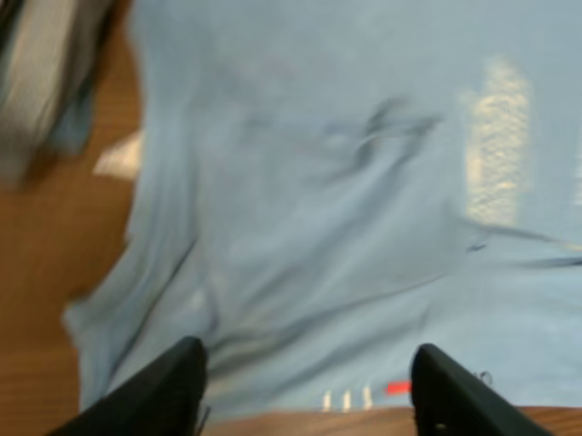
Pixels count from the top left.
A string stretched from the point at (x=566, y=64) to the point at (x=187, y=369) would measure 338 millimetres.
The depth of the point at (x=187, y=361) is 83 millimetres.
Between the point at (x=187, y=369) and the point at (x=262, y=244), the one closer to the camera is the point at (x=187, y=369).
